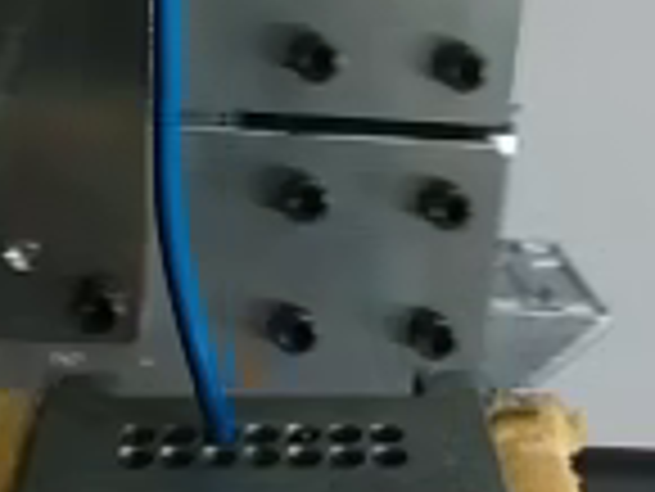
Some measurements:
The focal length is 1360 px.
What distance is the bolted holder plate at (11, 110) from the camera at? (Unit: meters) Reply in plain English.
Relative to the camera, the bolted holder plate at (11, 110) sits at a depth of 0.266 m.
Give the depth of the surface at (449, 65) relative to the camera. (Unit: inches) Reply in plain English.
The distance between the lens and the surface at (449, 65) is 10.9 in.
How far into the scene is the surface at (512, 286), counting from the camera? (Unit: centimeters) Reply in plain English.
The surface at (512, 286) sits 32.6 cm from the camera.
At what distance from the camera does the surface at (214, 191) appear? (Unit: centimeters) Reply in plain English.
In camera coordinates, the surface at (214, 191) has a depth of 28.1 cm.
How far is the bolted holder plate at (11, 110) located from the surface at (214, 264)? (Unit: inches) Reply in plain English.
The distance of the bolted holder plate at (11, 110) from the surface at (214, 264) is about 2.1 in.
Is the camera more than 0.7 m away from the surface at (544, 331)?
Nope.
